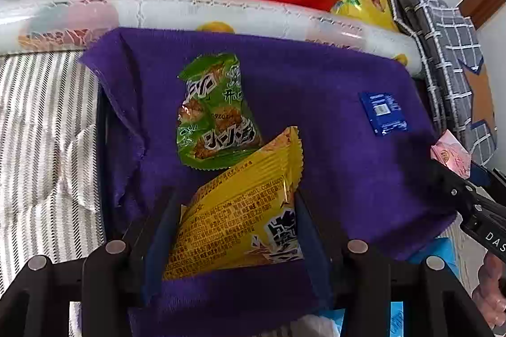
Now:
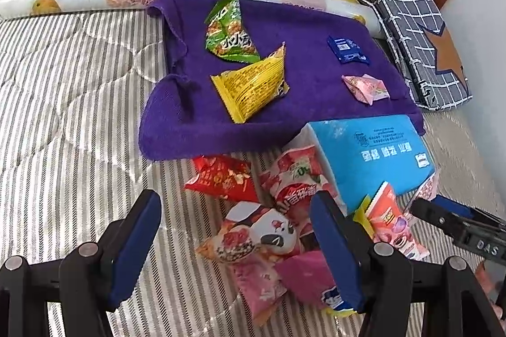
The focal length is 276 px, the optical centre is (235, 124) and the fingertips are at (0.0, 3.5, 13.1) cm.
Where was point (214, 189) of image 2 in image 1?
out of view
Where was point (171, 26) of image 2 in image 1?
[115, 104]
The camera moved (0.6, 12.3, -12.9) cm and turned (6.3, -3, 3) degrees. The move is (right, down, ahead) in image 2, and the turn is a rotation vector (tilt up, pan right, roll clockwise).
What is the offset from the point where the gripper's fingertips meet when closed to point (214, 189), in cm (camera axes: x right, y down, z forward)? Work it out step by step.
Match in image 1: out of view, so can't triangulate
Estimated depth: about 19.6 cm
Right of the camera = (x - centre x) * depth / focal length = (214 - 235) * 19.6 / 276 = -1.5 cm
Down from the camera = (y - centre y) * depth / focal length = (189 - 124) * 19.6 / 276 = 4.6 cm
Offset = (right, down, depth) - fingertips = (-1.5, 4.6, 19.6) - (0.0, 3.5, 13.1) = (-1.5, 1.1, 6.5) cm
Between the fingers? no
